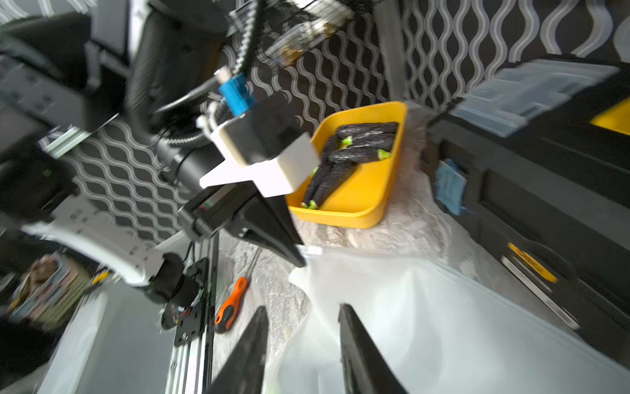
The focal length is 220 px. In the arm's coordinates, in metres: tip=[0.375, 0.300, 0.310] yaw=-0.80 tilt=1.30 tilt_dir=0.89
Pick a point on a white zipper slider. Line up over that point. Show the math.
White zipper slider: pixel (312, 251)
Where the gripper would land: below the image
Gap right in the image ≈ -0.025 m
Gap up in the image ≈ 0.080 m
Image right, in the arm's axes = (cos(yaw), sin(yaw)) = (cos(-0.80), sin(-0.80)) = (0.697, -0.717)
Image up, in the arm's axes = (-sin(yaw), cos(yaw)) = (0.717, 0.697)
Move = gap right · image right + gap up · image up = -0.025 · (0.697, -0.717) + 0.080 · (0.717, 0.697) = (0.040, 0.074) m
New position = tip + move = (0.375, 0.300) + (0.040, 0.074) = (0.415, 0.374) m
Length of the move = √(0.040² + 0.074²) = 0.084 m
Lined up before moving (within 0.02 m)? 0.084 ≥ 0.02, so no
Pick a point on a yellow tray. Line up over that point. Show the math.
Yellow tray: pixel (371, 208)
Where the gripper would land: below the image
Gap right in the image ≈ 0.032 m
Gap up in the image ≈ 0.247 m
Image right, in the arm's axes = (cos(yaw), sin(yaw)) = (cos(-0.80), sin(-0.80)) = (0.697, -0.717)
Image up, in the arm's axes = (-sin(yaw), cos(yaw)) = (0.717, 0.697)
Move = gap right · image right + gap up · image up = 0.032 · (0.697, -0.717) + 0.247 · (0.717, 0.697) = (0.199, 0.149) m
New position = tip + move = (0.375, 0.300) + (0.199, 0.149) = (0.574, 0.449) m
Length of the move = √(0.199² + 0.149²) = 0.249 m
Lined up before moving (within 0.02 m)? 0.249 ≥ 0.02, so no
